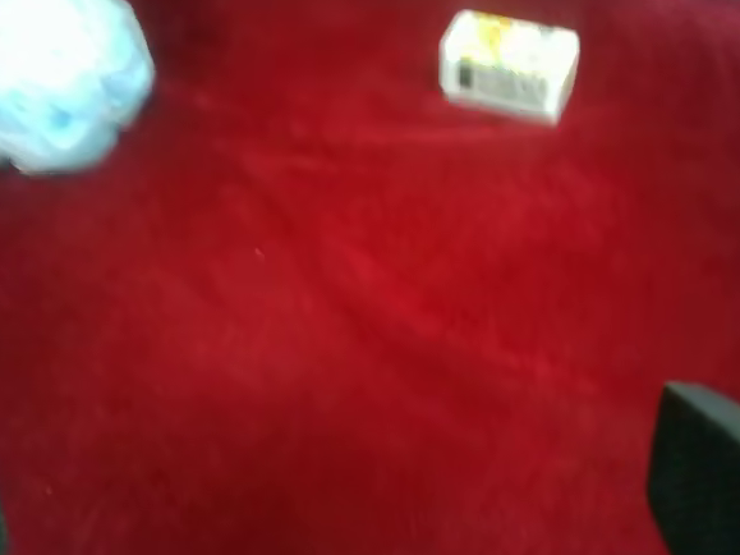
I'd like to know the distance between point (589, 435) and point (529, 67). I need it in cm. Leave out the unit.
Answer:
25.2
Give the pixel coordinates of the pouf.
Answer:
(42, 76)
